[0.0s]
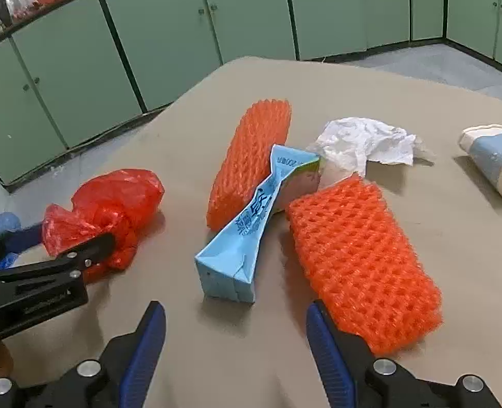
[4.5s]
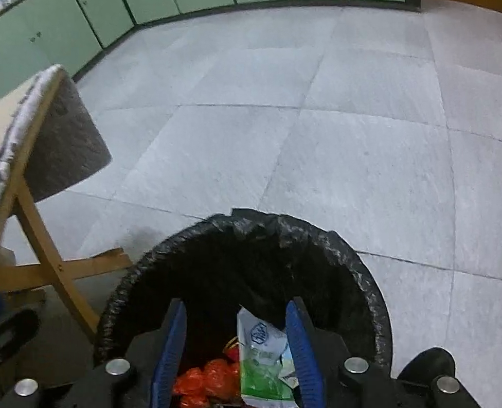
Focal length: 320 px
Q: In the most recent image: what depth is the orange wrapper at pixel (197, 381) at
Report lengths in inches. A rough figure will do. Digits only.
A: 15
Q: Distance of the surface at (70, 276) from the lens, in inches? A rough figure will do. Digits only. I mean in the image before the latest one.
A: 6
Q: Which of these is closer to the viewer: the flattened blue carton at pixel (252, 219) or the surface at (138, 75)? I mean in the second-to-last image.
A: flattened blue carton at pixel (252, 219)
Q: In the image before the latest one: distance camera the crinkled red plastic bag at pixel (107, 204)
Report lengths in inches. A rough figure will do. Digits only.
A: 9
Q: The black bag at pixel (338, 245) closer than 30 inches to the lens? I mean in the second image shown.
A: yes
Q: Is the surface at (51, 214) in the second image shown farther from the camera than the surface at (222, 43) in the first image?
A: no
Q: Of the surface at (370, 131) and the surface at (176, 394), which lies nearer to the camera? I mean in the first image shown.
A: surface at (176, 394)
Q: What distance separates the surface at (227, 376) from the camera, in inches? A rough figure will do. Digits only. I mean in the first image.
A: 7
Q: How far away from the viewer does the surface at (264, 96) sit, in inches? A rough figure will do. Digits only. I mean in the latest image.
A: 44
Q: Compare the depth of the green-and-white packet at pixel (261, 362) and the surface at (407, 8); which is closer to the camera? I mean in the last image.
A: green-and-white packet at pixel (261, 362)
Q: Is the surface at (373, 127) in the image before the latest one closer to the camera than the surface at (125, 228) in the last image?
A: yes
